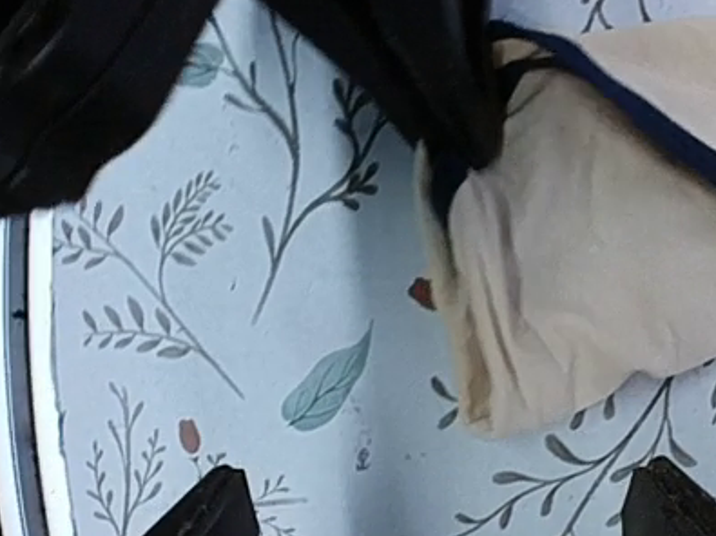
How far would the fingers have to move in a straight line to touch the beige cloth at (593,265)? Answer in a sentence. The gap between the jaw tips and the beige cloth at (593,265) is about 2.9 inches.
